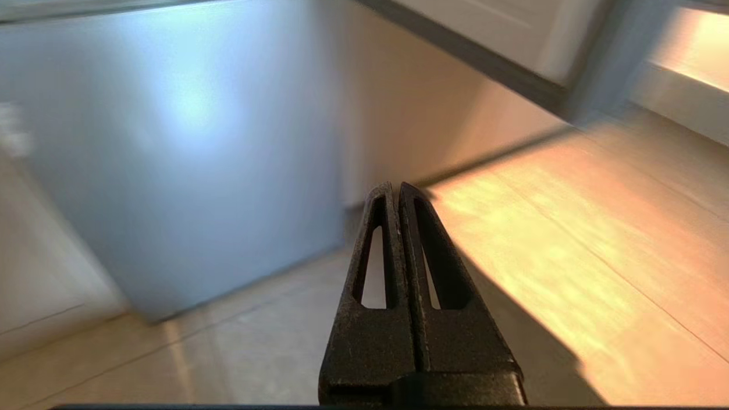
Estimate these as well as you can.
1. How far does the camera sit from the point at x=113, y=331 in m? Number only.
1.013
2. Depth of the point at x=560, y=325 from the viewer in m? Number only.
1.073
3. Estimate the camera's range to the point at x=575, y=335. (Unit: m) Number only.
1.054
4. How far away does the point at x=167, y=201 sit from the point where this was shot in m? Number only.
0.799
